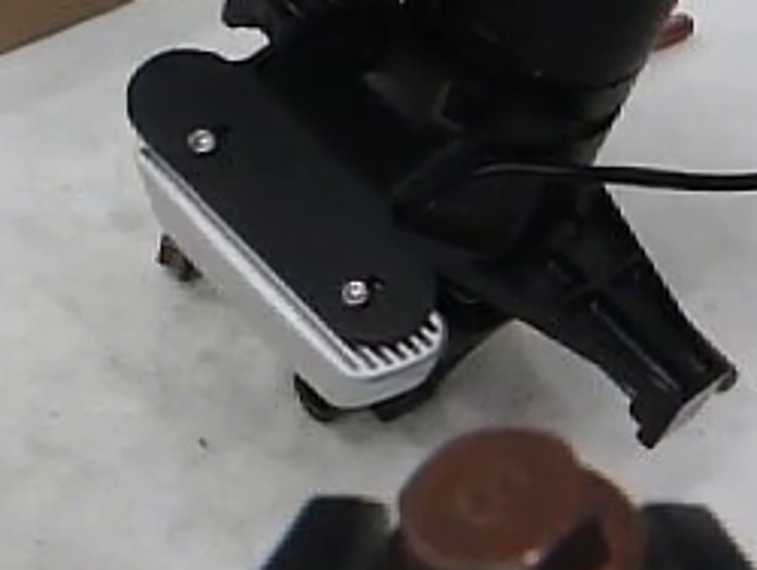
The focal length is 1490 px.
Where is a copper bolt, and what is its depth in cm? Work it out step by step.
Location: (522, 550)
Edges: (392, 559), (643, 559)
Size in pixels = 643 − 392 = 251 px
Real size ≈ 1.8 cm
Distance from the camera = focal length × real size ÷ size in pixels = 1490 × 1.8 ÷ 251 = 10.7 cm
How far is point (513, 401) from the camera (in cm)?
42.1
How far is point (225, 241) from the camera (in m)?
0.286
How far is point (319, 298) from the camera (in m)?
0.285
